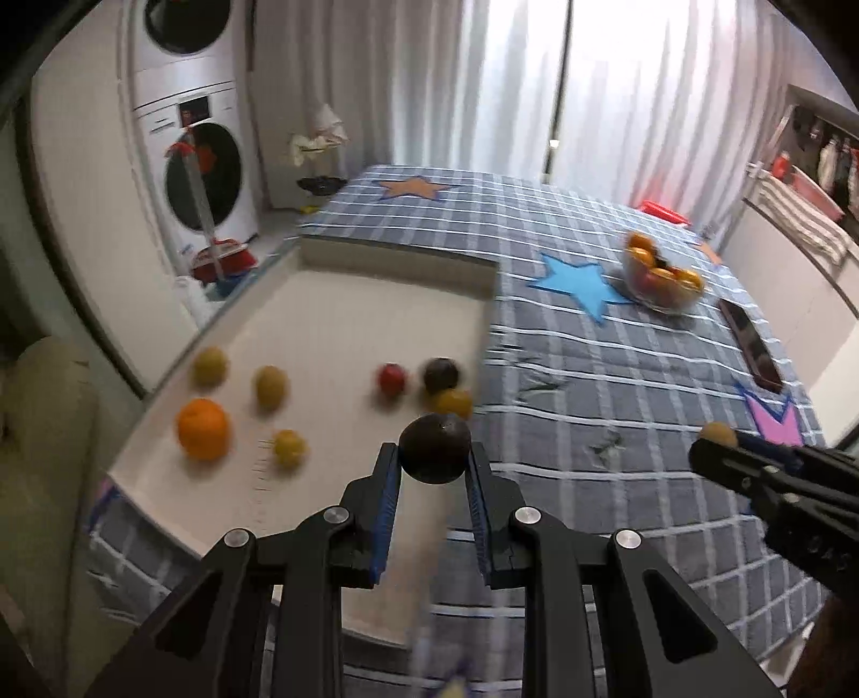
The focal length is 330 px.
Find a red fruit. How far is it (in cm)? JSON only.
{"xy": [391, 377], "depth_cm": 20.4}
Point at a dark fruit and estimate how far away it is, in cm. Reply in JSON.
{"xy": [442, 375], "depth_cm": 20.6}
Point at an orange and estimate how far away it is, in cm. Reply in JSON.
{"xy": [203, 436], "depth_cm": 15.6}
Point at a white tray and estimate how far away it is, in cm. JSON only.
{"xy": [344, 301], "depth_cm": 28.7}
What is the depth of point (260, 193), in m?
1.631
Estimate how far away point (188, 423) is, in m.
0.154
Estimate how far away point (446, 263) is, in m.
0.295
